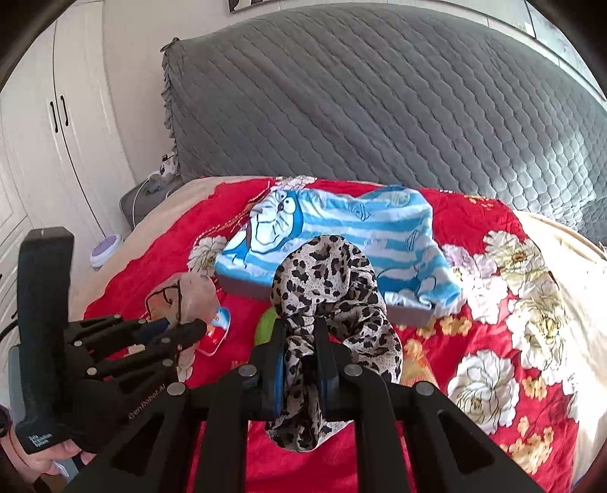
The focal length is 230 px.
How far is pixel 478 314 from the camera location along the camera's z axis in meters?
0.23

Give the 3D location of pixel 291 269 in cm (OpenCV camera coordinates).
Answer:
(-0.5, 0.2, 12.2)

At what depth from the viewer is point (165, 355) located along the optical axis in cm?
13.0

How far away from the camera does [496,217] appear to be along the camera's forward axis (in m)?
0.36

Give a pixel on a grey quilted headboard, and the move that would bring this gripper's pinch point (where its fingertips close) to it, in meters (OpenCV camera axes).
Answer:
[360, 94], offset (0.152, -0.480, 0.346)

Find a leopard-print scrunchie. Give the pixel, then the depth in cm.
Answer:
[326,277], 12.4 cm

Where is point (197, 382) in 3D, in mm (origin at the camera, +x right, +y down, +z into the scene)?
(-128, 143, 237)

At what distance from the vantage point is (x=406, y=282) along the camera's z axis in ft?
0.96

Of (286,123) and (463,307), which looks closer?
(463,307)

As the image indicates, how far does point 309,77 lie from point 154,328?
26.12 inches

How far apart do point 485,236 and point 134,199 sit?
4.195ft

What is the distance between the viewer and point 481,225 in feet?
1.15

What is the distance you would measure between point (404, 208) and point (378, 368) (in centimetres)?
33.8

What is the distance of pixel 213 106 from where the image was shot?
58.9cm

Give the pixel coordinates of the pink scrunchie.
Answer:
(189, 295)

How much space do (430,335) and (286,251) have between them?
0.825ft

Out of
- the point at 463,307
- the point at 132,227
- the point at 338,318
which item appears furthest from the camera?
the point at 132,227

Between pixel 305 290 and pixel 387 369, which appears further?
pixel 305 290

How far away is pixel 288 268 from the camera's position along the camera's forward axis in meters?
0.12

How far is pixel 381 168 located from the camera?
570 millimetres
